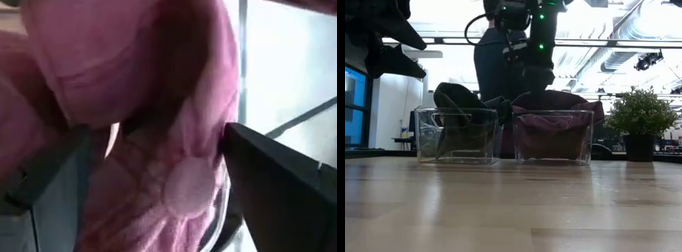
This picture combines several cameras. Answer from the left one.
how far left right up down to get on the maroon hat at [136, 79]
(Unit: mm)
9 mm left; 16 mm up

